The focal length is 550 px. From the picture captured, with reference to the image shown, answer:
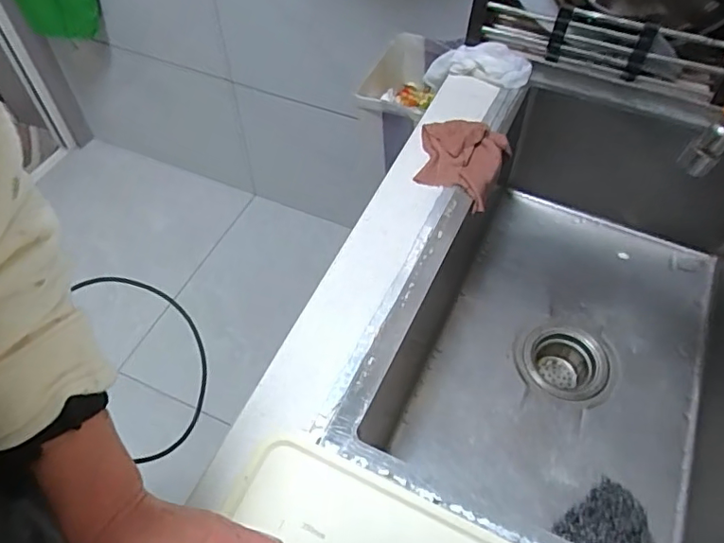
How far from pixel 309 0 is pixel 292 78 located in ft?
0.756

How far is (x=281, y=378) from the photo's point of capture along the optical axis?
1.643 ft

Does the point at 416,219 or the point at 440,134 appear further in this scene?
the point at 440,134

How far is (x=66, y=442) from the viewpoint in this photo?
1.085ft

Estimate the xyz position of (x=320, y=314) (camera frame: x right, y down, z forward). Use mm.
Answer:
(-42, 43, 545)

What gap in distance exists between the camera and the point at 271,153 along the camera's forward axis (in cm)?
152.6

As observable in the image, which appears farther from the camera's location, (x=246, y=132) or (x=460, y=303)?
(x=246, y=132)

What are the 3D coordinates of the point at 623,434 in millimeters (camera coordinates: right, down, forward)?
(314, 196, 655)

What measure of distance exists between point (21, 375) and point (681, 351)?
734mm

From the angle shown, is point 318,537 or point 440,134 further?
point 440,134

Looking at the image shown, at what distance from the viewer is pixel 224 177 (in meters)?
1.661

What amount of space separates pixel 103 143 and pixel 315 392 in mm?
1560

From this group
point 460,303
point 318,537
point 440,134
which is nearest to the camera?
point 318,537

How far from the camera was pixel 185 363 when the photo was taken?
1.308m

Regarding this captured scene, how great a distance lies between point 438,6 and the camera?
1047 millimetres

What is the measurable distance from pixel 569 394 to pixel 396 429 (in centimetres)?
22.7

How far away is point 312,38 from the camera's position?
1247 millimetres

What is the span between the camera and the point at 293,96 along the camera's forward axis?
1.302 m

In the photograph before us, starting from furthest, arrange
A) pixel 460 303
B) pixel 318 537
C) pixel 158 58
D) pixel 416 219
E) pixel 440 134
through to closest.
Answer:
pixel 158 58 → pixel 460 303 → pixel 440 134 → pixel 416 219 → pixel 318 537

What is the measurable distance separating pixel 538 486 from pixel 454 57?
566 mm

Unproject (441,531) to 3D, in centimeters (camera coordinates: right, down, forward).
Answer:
(6.1, 19.9, 41.8)

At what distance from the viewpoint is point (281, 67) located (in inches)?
52.37

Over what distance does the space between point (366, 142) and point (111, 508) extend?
1122 millimetres
